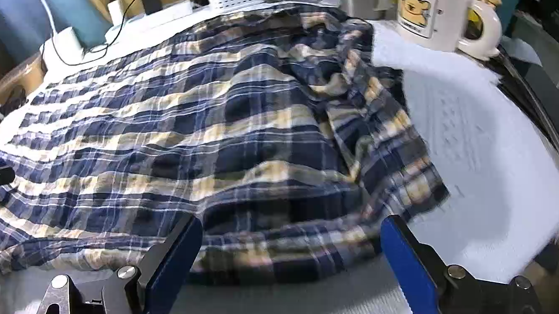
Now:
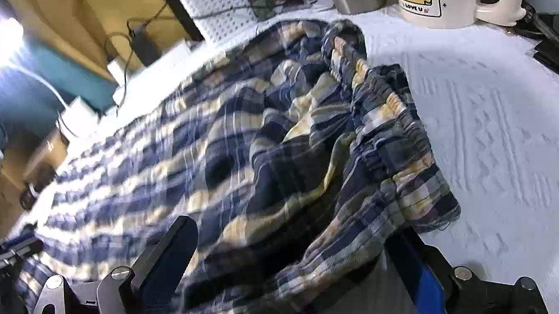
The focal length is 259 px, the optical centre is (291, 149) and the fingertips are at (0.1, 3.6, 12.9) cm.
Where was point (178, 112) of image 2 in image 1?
[191, 54]
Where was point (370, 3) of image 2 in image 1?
[372, 13]
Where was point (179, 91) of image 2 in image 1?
[193, 36]
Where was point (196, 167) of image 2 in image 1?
[211, 103]
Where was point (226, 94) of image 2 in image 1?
[247, 49]
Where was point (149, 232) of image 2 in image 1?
[155, 152]
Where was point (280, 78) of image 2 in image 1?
[299, 56]
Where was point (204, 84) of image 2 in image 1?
[221, 35]
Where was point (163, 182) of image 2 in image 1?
[172, 111]
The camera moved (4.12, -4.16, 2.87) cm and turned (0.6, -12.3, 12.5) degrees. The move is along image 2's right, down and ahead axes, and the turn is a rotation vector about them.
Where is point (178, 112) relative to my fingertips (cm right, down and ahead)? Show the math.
In image 1: (191, 54)
Lens distortion: significant, but it mostly cancels in the depth
Without the rotation = (191, 54) rotated by (-0.6, 12.3, -12.5) degrees = (234, 79)
Disparity in x = 234 - 178 = 56 px
Pixels from centre = 234 - 291 = -57 px
Depth = (focal length · move right - pixels from centre · move ahead) / disparity = (259 · 4.12 - (-57) · 2.87) / 56 = (1067.08 - (-163.59)) / 56 = 1230.67 / 56 = 22.0 cm
Right of the camera ≈ -10.4 cm
Down from the camera ≈ -3.3 cm
Offset = (right, down, depth) - fingertips = (-10.4, -3.3, 22.0) - (0.1, 3.6, 12.9) = (-10.5, -6.9, 9.1) cm
Between the fingers? no
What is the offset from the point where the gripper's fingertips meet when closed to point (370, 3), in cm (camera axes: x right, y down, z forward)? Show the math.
In image 1: (372, 13)
Lens distortion: too large to triangulate
Depth ≈ 26.4 cm
Right of the camera ≈ 9.4 cm
Down from the camera ≈ -17.4 cm
Offset = (right, down, depth) - fingertips = (9.4, -17.4, 26.4) - (0.1, 3.6, 12.9) = (9.3, -21.0, 13.5) cm
Between the fingers? no
